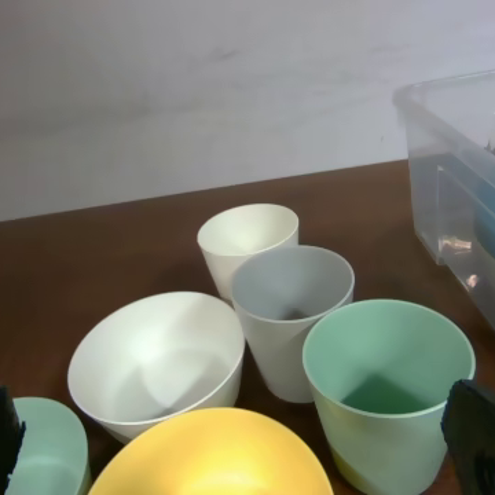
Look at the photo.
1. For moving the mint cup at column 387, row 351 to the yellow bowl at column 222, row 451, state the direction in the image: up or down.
Down
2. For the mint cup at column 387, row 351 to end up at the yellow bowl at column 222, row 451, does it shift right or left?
Left
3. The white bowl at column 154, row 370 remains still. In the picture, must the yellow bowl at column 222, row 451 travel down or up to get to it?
Up
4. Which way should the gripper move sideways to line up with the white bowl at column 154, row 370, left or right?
Left
